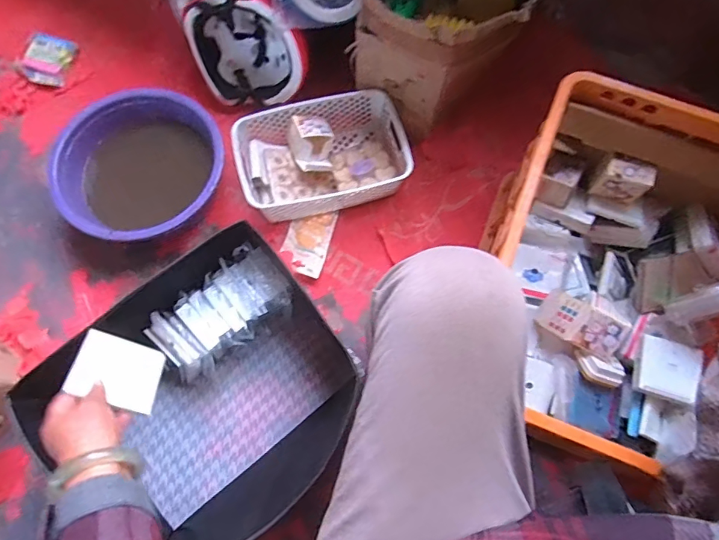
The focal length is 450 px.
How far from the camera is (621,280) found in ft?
2.562

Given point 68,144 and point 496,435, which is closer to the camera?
point 496,435

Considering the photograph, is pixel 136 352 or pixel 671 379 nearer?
pixel 136 352

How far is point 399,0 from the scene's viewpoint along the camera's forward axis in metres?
0.798

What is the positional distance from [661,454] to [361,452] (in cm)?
58.9

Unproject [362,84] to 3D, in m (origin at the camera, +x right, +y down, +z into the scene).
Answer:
(0.006, -0.355, 0.869)

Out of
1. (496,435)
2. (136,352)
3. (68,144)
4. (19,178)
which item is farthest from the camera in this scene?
(19,178)

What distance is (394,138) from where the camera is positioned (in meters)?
0.856

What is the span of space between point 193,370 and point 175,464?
0.170m

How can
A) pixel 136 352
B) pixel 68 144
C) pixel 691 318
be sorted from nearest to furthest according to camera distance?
pixel 136 352 → pixel 691 318 → pixel 68 144

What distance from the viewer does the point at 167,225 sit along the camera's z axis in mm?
799

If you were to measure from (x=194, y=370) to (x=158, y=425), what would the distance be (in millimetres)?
136

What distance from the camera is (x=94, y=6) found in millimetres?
1012

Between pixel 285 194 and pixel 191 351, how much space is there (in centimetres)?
32.1

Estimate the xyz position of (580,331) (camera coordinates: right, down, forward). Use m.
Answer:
(0.340, 0.095, 0.701)

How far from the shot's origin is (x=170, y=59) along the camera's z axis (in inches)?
39.89

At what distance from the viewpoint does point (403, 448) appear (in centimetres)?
34.1

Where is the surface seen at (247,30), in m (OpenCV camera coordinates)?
(-0.222, -0.473, 0.898)

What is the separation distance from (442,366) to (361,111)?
685 millimetres

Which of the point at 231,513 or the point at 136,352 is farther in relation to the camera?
the point at 231,513

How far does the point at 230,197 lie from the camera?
89.5 cm

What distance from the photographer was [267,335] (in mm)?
815

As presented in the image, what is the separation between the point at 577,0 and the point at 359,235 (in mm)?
647
